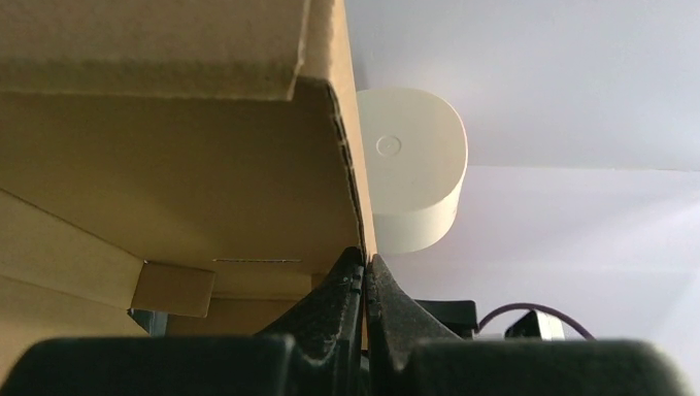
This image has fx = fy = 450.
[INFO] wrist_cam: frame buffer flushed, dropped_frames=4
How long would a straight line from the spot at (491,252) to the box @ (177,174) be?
About 807 mm
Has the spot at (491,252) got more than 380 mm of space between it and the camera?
Yes
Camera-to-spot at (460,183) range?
About 651 mm
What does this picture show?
A dark gripper is closed at the edge of an open brown cardboard box, with a cream-coloured rounded object and a pale surface beyond it.
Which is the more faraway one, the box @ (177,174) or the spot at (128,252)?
The spot at (128,252)
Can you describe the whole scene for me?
An open brown cardboard box fills the left side of the view, and the tips of a dark gripper meet at its edge. To the right, a smooth cream-coloured object with a rounded end and a small circular mark stands out against a pale background. Near the bottom right there is a dark, curved cable.
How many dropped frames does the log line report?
The log line reports 4 dropped frames.
